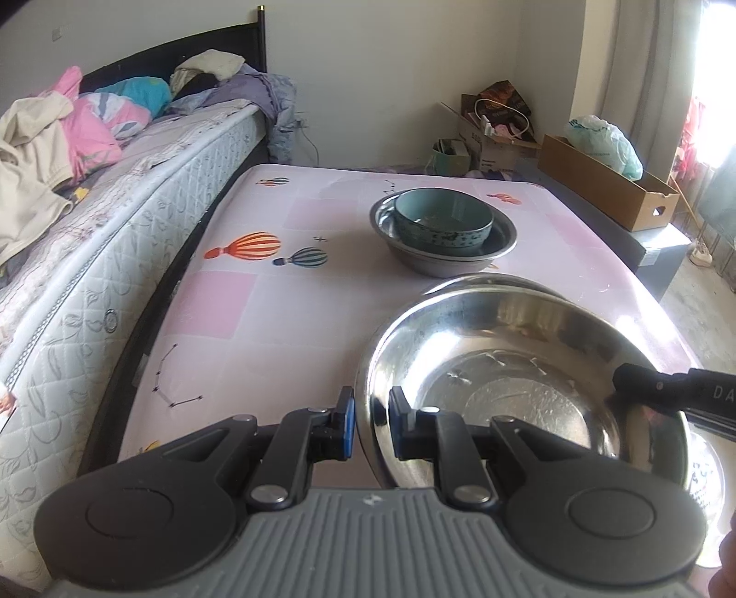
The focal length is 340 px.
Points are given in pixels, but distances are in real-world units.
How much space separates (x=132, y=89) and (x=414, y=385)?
1.690 meters

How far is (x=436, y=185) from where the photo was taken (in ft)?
1.846

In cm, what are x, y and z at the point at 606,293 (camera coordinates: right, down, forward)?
(30.1, -2.7, 36.5)

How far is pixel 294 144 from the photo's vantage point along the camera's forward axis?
1722 mm

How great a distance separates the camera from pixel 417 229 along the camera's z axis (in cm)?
34.0

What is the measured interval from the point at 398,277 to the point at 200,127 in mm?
886

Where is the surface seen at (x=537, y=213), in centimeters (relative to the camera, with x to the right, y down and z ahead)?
(27.8, -16.8, 50.7)

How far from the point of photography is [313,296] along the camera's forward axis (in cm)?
33.9

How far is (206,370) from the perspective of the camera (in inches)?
10.52

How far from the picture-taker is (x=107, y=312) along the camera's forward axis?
48.3 centimetres

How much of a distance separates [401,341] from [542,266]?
11.94 inches

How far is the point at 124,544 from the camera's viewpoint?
0.124 feet

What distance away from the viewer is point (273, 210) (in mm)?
470

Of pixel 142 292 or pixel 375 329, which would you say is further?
pixel 142 292

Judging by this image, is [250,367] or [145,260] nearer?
[250,367]

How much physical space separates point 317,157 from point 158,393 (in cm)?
181.2

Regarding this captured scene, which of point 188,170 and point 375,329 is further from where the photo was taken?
point 188,170
